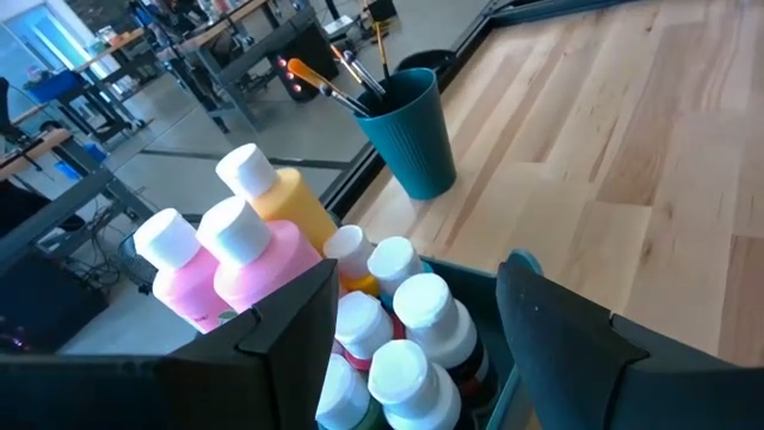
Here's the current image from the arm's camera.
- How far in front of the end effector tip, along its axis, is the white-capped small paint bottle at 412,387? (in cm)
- 2.1 cm
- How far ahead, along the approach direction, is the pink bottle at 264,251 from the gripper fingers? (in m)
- 0.066 m
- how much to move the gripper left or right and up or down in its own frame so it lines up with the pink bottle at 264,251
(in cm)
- Left: 6.6 cm, then down: 2.0 cm
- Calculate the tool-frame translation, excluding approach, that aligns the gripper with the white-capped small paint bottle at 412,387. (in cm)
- Right: 0.1 cm, then down: 5.7 cm
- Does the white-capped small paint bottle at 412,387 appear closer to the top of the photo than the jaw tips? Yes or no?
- No
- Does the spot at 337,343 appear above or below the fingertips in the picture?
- Below
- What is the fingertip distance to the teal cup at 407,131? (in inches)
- 9.3 in
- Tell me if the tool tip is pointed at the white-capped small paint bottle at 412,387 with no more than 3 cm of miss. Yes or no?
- No
